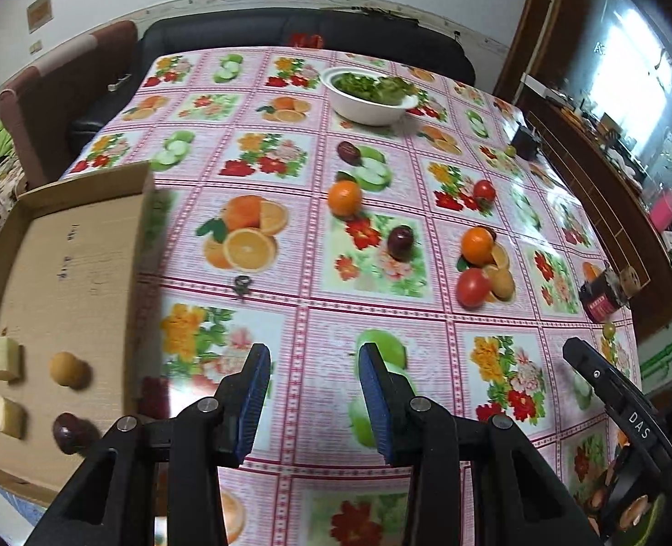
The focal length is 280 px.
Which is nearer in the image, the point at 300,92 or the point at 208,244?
the point at 208,244

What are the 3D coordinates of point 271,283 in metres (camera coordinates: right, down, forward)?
(-0.050, 0.008, 0.214)

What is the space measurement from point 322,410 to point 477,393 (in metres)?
0.124

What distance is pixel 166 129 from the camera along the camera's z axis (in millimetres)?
305

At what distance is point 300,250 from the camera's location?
23.7 centimetres

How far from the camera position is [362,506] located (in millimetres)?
133

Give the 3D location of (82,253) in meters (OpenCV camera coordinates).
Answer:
(-0.234, -0.020, 0.183)

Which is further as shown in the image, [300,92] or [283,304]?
[300,92]

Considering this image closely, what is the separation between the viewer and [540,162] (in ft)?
1.523

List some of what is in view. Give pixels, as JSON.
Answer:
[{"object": "dark plum", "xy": [66, 430]}, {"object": "cardboard tray", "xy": [71, 234]}, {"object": "tan round fruit", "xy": [66, 367]}]

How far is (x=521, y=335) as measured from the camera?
229 millimetres

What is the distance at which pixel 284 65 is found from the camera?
1.329 ft

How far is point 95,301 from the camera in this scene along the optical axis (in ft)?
0.539

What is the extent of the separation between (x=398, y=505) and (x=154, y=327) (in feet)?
0.702

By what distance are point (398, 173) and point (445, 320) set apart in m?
0.188

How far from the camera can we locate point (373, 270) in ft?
0.784

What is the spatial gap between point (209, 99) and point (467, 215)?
421 millimetres

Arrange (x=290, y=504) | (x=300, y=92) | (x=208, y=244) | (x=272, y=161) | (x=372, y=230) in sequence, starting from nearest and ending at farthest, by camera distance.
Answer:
(x=290, y=504), (x=208, y=244), (x=372, y=230), (x=272, y=161), (x=300, y=92)
